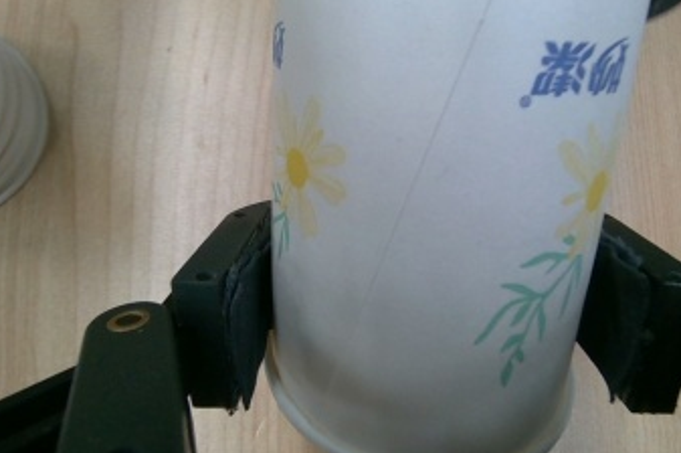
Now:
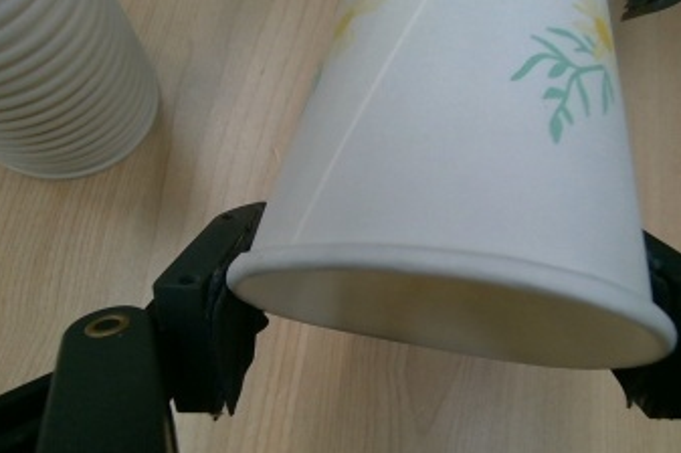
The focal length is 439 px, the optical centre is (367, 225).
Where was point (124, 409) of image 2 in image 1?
on the gripper
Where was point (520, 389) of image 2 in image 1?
hidden
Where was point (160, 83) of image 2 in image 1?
[47, 86]
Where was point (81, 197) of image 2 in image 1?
out of view
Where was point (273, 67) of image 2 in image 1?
[182, 40]
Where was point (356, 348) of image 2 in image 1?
hidden
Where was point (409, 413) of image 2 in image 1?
hidden
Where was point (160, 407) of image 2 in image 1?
on the gripper
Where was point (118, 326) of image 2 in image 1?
on the gripper
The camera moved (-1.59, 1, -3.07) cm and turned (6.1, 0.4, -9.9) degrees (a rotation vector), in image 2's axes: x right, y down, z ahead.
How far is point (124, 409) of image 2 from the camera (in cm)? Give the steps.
Same point in image 1: it moves with the camera, so can't triangulate
Depth by eye ≈ 5.2 cm
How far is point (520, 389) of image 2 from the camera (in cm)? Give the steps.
Same point in image 1: hidden, so can't triangulate
Depth by eye ≈ 17.8 cm
